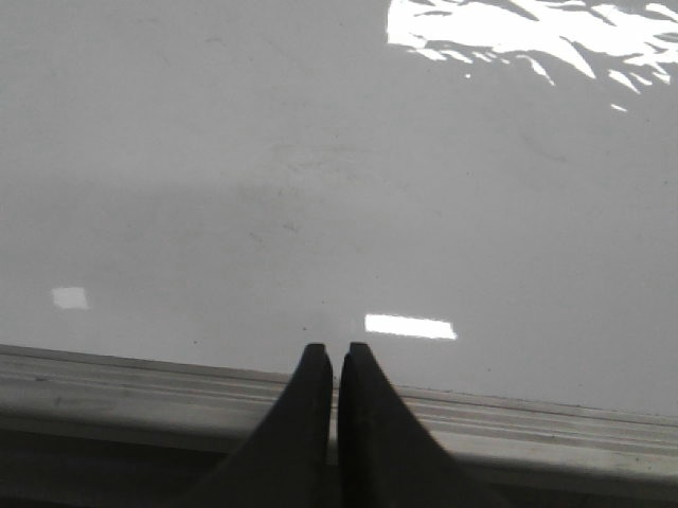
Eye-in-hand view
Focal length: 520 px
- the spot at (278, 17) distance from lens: 17 cm
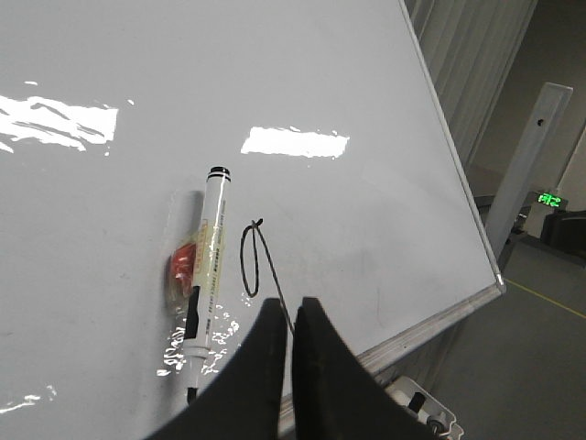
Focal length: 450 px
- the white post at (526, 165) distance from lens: 67 cm
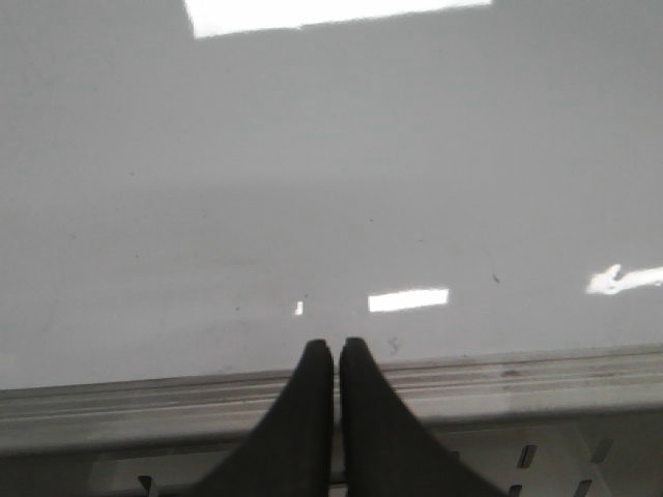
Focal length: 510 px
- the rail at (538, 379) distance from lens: 17 cm
